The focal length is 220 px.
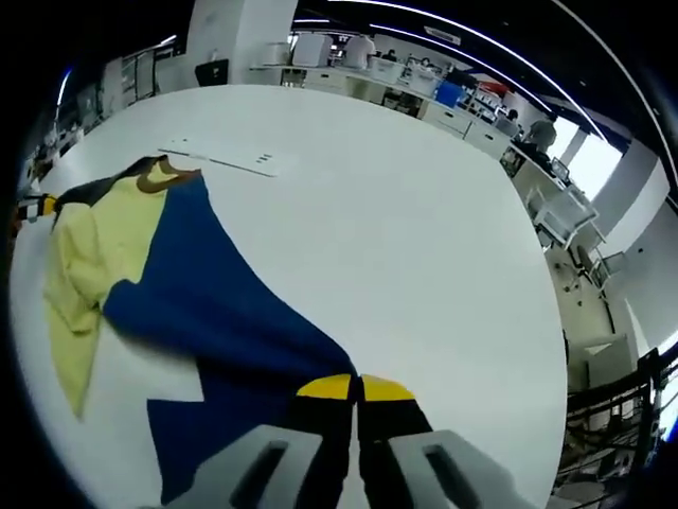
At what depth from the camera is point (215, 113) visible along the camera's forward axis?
0.373 metres

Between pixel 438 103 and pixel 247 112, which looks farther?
pixel 438 103

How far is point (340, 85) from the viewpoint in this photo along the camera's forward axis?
1535mm

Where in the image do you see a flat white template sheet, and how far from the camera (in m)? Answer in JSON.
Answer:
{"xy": [228, 156], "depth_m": 0.258}

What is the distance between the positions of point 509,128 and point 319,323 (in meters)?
4.463

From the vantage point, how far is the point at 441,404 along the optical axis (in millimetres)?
136

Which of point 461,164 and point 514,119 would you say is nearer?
point 461,164

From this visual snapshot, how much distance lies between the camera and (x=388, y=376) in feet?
0.468

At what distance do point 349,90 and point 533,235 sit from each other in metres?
2.187

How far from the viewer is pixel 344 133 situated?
0.372 meters

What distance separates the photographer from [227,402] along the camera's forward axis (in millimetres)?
102

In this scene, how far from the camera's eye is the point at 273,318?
0.138 meters

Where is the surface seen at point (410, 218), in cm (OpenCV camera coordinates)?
(6.9, -6.1, 24.9)

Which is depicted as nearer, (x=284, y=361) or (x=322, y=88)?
(x=284, y=361)

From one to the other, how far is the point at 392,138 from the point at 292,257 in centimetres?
37.9

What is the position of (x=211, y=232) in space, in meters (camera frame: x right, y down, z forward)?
(-0.130, -0.036, 0.175)

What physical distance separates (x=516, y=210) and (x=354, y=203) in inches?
15.09

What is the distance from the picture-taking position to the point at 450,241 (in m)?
0.244
